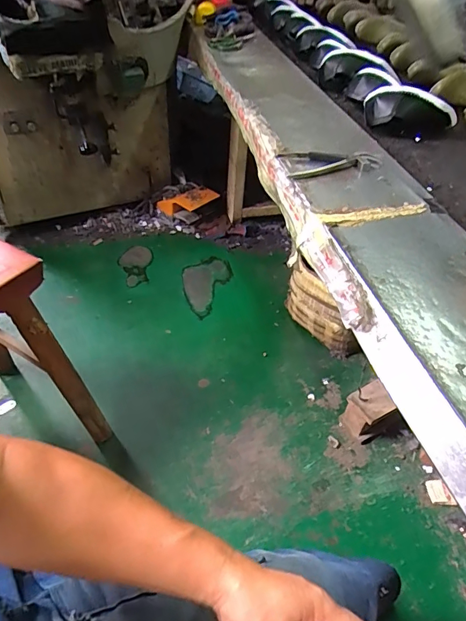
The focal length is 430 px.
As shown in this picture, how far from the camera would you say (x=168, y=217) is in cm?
184.1

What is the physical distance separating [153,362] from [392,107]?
0.949 meters

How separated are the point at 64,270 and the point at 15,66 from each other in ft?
2.250

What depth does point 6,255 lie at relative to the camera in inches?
32.95

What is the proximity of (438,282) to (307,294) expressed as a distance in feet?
2.554

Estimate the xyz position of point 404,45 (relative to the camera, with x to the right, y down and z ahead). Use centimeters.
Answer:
(59.7, -92.0, 148.5)

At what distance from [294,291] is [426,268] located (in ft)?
2.703

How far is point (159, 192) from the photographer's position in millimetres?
1858

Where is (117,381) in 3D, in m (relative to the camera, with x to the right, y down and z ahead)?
(-0.342, 0.213, 1.280)

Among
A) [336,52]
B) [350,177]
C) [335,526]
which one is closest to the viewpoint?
[350,177]

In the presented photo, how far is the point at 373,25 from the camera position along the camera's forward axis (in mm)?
1721

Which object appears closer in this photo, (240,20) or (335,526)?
(335,526)

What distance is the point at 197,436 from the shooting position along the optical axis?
114.1 centimetres

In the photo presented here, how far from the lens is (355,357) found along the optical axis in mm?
1378

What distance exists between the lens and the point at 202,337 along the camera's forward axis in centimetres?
139.8

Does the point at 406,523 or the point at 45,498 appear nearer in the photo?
the point at 45,498

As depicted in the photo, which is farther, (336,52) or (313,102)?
(336,52)

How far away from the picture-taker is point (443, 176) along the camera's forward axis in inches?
35.42

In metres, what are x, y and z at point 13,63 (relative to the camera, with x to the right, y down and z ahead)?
(-0.596, -0.672, 1.195)

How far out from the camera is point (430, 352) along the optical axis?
1.602ft

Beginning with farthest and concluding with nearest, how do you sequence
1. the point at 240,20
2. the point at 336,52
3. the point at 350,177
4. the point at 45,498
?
1. the point at 240,20
2. the point at 336,52
3. the point at 350,177
4. the point at 45,498

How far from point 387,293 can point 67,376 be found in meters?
0.757

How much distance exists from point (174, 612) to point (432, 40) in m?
1.094
